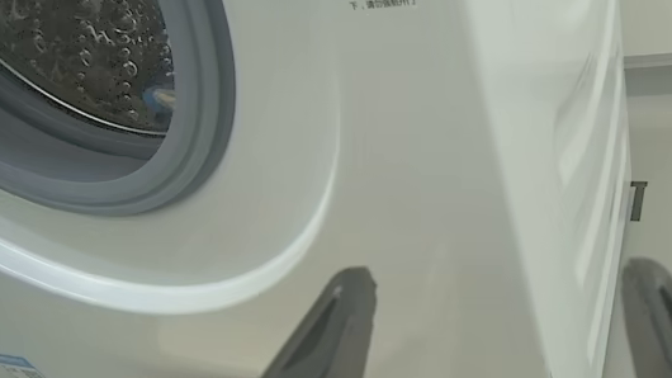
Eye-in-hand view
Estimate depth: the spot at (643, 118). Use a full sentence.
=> The spot at (643, 118) has a depth from the camera of 82.5 centimeters.
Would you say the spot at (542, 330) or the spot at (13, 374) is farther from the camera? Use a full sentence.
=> Between the spot at (542, 330) and the spot at (13, 374), the one lying at greater depth is the spot at (13, 374).
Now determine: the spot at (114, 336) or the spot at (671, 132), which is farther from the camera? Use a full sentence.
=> Of the spot at (114, 336) and the spot at (671, 132), the camera is farther from the spot at (671, 132).
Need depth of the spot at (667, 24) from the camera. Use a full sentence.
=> The distance between the lens and the spot at (667, 24) is 73.4 centimeters.
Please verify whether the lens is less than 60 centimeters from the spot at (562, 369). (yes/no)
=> Yes
